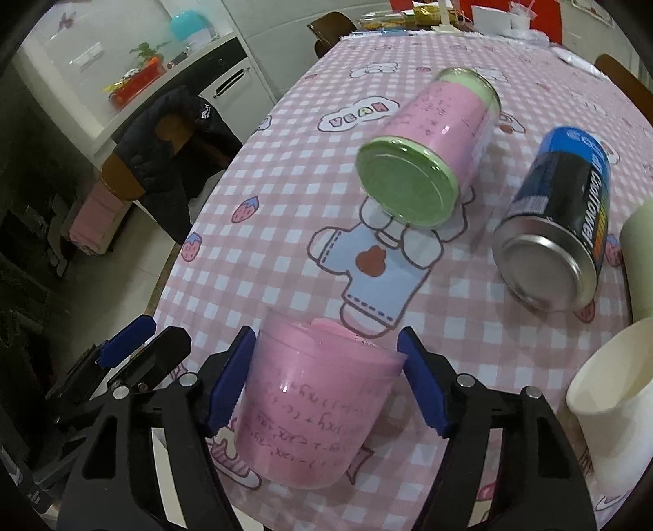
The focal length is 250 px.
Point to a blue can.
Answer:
(559, 220)

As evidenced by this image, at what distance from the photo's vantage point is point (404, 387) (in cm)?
11.8

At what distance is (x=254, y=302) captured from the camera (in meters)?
0.171

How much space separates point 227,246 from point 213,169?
2.862 ft

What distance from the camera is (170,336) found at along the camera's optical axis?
0.105 metres

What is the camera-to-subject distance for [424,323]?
0.131 m

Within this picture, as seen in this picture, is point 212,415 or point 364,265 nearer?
point 212,415

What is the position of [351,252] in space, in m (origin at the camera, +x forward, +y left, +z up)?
(0.166, -0.017, 0.009)

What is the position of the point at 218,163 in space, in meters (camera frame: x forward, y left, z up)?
(0.875, 0.421, 0.403)

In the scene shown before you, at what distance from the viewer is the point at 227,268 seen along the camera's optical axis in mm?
193

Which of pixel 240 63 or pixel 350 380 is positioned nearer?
pixel 350 380

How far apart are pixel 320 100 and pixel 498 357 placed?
340 mm

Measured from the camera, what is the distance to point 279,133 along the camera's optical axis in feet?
0.885

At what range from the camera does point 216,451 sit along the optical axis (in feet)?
0.414

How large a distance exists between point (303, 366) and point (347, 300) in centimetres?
7.5

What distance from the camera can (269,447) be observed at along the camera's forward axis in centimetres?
7.7

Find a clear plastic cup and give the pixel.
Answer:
[314, 402]

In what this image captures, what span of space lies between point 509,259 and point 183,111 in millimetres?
932

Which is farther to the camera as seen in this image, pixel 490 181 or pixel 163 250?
pixel 163 250
